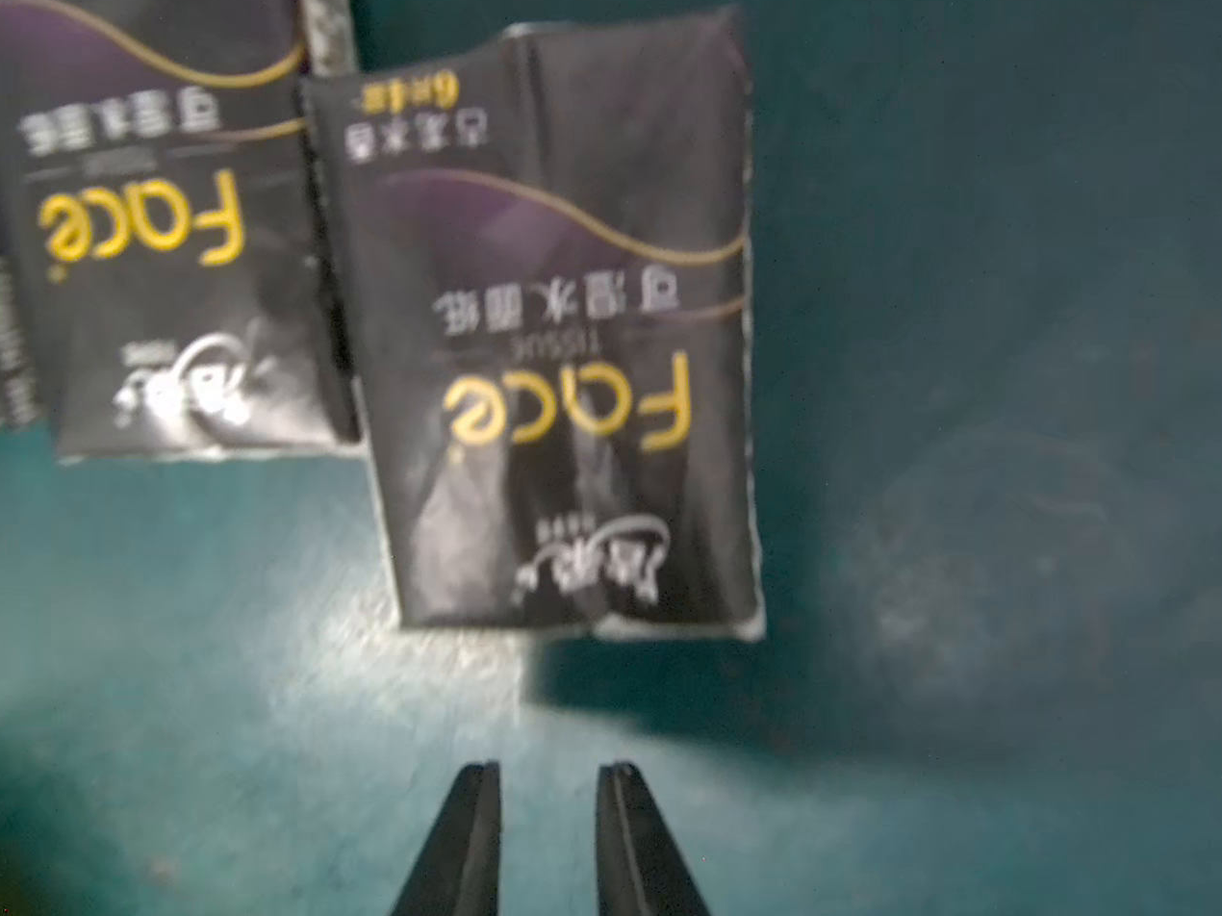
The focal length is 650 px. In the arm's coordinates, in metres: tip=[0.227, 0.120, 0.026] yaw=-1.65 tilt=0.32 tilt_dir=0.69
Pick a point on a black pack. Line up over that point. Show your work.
Black pack: at (535, 172)
Spot straight below the gripper: (545, 742)
Gap right in the image ≈ 0.003 m
Gap up in the image ≈ 0.081 m
Image right, in the arm's axes = (cos(yaw), sin(yaw)) = (cos(-1.65), sin(-1.65)) = (-0.079, -0.997)
Image up, in the arm's axes = (-sin(yaw), cos(yaw)) = (0.997, -0.079)
Move = gap right × image right + gap up × image up = 0.003 × (-0.079, -0.997) + 0.081 × (0.997, -0.079) = (0.081, -0.009) m
New position = tip + move = (0.227, 0.120) + (0.081, -0.009) = (0.308, 0.111) m
Length of the move = √(0.081² + (-0.009)²) = 0.081 m
Already lined up (within 0.02 m)? 0.081 ≥ 0.02, so no
